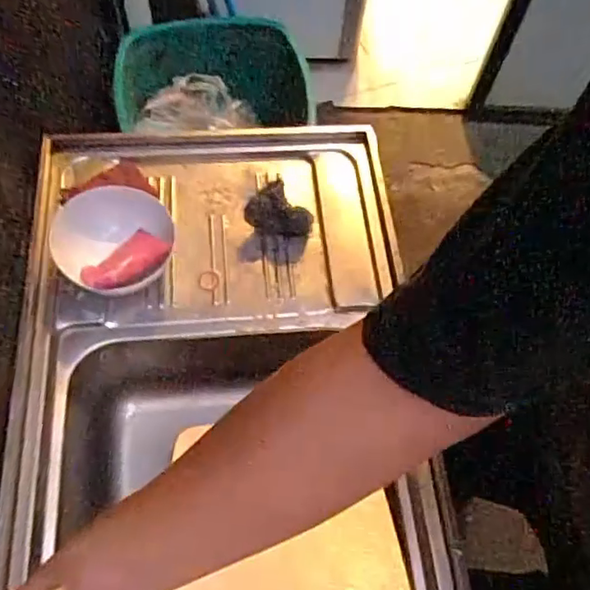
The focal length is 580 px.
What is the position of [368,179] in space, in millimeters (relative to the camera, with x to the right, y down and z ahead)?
(107, -168, 849)

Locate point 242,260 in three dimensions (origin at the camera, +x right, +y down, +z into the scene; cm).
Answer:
(-7.0, -4.7, 78.3)

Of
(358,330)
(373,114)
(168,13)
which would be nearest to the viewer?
(358,330)

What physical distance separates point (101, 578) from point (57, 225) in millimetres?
497

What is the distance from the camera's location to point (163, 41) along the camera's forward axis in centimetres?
125.5

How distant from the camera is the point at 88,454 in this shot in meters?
0.796

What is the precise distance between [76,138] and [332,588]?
670mm

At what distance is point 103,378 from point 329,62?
1.508 meters

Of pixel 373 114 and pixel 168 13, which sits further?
pixel 373 114

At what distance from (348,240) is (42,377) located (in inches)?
17.02

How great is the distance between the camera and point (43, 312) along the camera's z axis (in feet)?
2.403

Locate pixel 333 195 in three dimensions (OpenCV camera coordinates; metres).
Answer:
(0.055, -0.144, 0.840)

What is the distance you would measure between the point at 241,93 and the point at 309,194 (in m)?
0.722

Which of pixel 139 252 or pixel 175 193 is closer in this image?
pixel 139 252

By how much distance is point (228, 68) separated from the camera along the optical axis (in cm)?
138.9

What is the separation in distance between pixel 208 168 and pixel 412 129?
1.307m

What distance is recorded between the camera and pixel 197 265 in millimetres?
767

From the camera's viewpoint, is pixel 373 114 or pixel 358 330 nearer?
pixel 358 330

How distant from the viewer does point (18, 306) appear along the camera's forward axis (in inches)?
29.16

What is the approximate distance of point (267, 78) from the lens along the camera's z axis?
1.430 meters

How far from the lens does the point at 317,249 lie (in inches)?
31.38

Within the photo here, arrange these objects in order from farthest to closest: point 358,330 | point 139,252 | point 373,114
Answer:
point 373,114
point 139,252
point 358,330

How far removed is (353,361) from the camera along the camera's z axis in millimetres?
327
